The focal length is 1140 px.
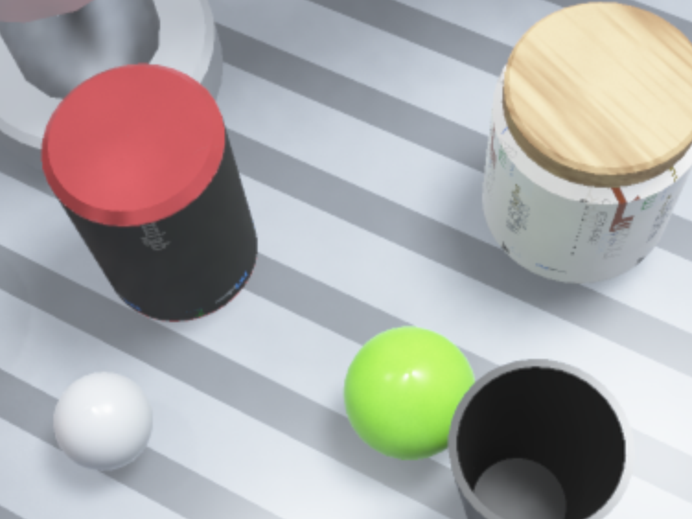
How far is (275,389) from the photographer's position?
0.520m

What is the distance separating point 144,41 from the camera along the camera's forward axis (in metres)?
0.543

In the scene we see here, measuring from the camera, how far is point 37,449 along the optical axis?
0.514 meters

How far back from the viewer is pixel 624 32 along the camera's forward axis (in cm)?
46.4

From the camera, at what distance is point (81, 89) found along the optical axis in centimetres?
46.2

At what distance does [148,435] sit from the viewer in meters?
0.491

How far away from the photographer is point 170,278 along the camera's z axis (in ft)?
1.600

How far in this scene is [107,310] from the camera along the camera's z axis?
541 millimetres

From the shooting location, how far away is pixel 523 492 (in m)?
0.489
